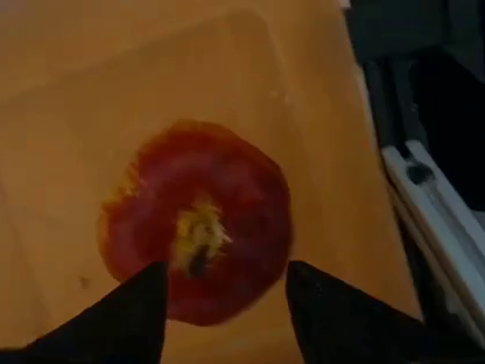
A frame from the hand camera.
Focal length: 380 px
how far left-right is the red apple located at (x=197, y=222) relative to the hand
Answer: 1 cm left
Along the approach direction, how far is the red apple located at (x=197, y=222) past the fingertips?
Answer: 2 cm
